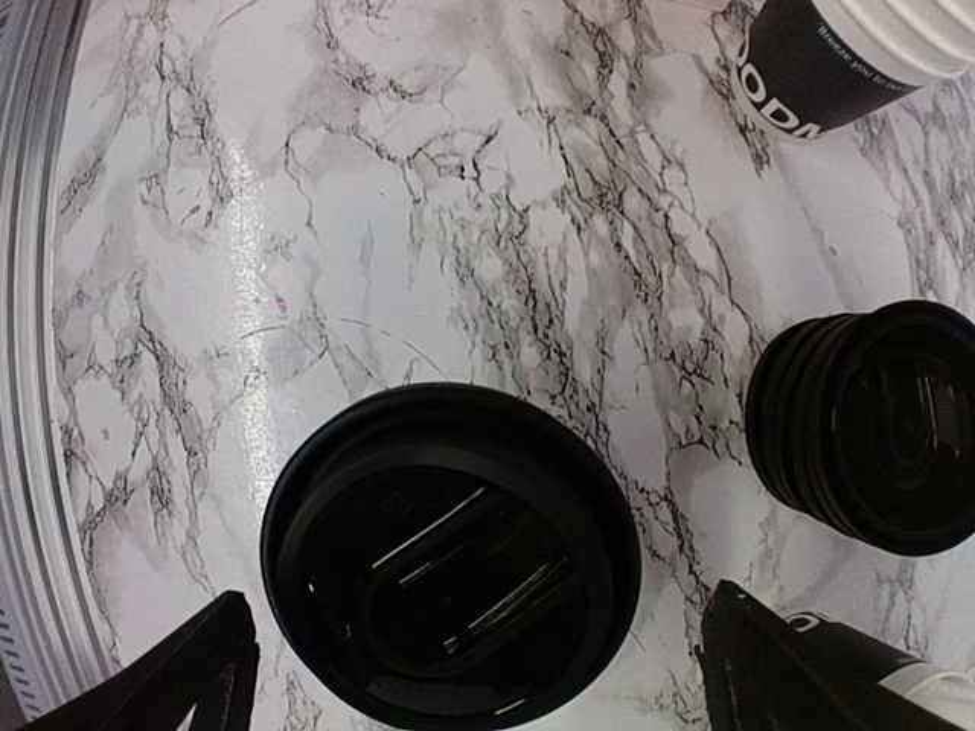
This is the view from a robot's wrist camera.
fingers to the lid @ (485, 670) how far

Approximately 0.014 m.

